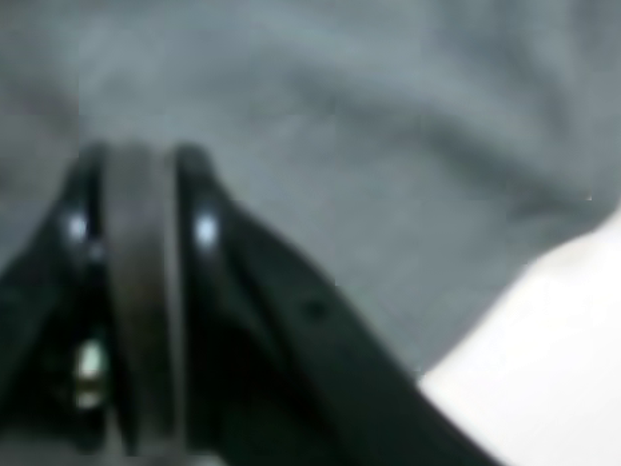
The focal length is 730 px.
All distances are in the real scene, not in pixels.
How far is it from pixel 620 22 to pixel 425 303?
0.290 ft

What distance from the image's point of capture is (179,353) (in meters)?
0.095

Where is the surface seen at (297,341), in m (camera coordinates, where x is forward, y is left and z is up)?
(0.077, 0.002, -0.011)

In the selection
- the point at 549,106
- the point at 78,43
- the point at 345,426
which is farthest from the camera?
the point at 549,106

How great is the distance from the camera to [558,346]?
0.193 m

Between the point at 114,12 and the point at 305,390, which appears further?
the point at 114,12

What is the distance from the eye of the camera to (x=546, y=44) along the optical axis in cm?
18.9

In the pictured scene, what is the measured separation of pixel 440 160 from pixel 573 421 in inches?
3.03

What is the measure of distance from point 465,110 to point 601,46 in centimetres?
4.5

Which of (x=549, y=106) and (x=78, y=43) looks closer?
(x=78, y=43)

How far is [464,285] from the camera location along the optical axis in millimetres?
177

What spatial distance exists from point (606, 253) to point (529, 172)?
0.033m

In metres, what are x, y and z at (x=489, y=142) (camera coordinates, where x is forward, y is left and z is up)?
(0.179, -0.039, 0.020)

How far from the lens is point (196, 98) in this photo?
0.477 ft

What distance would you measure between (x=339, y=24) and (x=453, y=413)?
9.1cm

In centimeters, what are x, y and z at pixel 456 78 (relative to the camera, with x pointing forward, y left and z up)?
(17.5, -3.1, 3.5)

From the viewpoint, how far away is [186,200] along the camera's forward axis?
96 mm

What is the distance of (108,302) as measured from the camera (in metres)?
0.090

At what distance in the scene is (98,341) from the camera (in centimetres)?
9.3

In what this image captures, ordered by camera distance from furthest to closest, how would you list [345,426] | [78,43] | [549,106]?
[549,106]
[78,43]
[345,426]

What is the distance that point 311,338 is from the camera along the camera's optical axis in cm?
7.8

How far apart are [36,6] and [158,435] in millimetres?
83

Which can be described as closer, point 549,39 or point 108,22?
point 108,22
